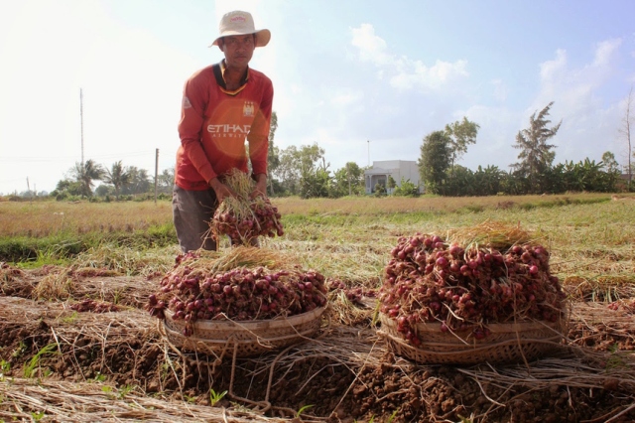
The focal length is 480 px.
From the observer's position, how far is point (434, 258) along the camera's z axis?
7.94 feet

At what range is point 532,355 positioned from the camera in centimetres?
239

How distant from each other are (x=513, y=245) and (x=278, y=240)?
22.1ft

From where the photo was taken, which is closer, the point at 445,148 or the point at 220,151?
the point at 220,151

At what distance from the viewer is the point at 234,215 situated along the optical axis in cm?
345

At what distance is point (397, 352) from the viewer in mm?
2570

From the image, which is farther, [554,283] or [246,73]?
[246,73]

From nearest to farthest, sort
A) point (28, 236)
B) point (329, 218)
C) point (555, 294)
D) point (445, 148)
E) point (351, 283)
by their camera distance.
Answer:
1. point (555, 294)
2. point (351, 283)
3. point (28, 236)
4. point (329, 218)
5. point (445, 148)

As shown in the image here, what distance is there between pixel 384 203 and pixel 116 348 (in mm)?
19134

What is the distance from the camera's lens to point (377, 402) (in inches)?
94.3

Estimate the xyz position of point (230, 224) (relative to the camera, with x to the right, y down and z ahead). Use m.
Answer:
(-0.62, 0.10, 3.43)

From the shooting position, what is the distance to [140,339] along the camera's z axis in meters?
3.18

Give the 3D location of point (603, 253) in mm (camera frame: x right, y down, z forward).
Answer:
(3934, 580, 6590)

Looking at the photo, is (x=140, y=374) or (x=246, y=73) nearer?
(x=140, y=374)

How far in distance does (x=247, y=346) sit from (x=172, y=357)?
1.94 feet

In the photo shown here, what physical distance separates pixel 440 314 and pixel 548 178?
126 ft

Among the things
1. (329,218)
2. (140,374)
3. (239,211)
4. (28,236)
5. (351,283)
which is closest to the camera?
(140,374)

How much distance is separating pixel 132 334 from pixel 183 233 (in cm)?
92

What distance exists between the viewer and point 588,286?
440 centimetres

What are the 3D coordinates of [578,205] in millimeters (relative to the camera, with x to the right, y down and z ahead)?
(12609, -311, 23125)

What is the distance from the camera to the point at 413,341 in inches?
92.8

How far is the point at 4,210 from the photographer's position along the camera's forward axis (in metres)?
22.3

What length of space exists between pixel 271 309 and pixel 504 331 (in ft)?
3.96
